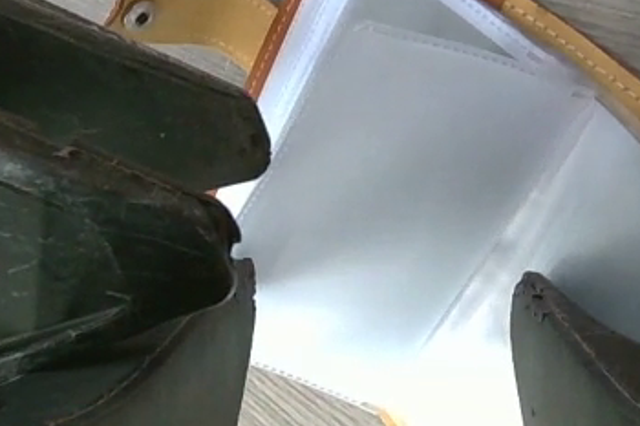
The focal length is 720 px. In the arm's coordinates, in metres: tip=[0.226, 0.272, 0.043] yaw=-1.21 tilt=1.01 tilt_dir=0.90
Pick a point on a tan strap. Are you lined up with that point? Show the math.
Tan strap: at (163, 8)
Spot straight below the gripper: (378, 284)
Gap right in the picture ≈ -0.067 m
Gap up in the picture ≈ 0.065 m
Picture right, in the arm's axes = (cos(yaw), sin(yaw)) = (cos(-1.21), sin(-1.21)) = (0.353, -0.936)
Picture up, in the arm's axes = (-sin(yaw), cos(yaw)) = (0.936, 0.353)
Move = gap right × picture right + gap up × picture up = -0.067 × (0.353, -0.936) + 0.065 × (0.936, 0.353) = (0.037, 0.086) m
New position = tip + move = (0.226, 0.272) + (0.037, 0.086) = (0.263, 0.358) m
Length of the move = √(0.037² + 0.086²) = 0.094 m
Lined up (within 0.02 m)? 0.094 ≥ 0.02, so no
